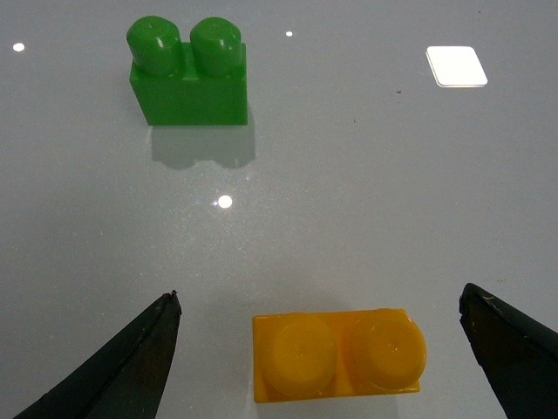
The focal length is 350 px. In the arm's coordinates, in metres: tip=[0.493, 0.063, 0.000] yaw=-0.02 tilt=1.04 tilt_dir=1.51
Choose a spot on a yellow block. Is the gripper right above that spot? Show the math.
Yellow block: at (310, 355)
Where the gripper would land: (298, 307)
Error right in the picture ≈ 0.004 m
Error up in the picture ≈ -0.015 m
Picture right, in the arm's axes = (cos(yaw), sin(yaw)) = (cos(-0.02), sin(-0.02)) = (1.000, -0.020)
Picture up, in the arm's axes = (-sin(yaw), cos(yaw)) = (0.020, 1.000)
Move = error right * picture right + error up * picture up = 0.004 * (1.000, -0.020) + (-0.015) * (0.020, 1.000) = (0.004, -0.015) m
Goal = tip + move = (0.493, 0.063) + (0.004, -0.015) = (0.497, 0.048) m
Distance to move = sqrt(0.004^2 + (-0.015)^2) = 0.016 m
Lined up (within 0.02 m)? 0.016 < 0.02, so yes
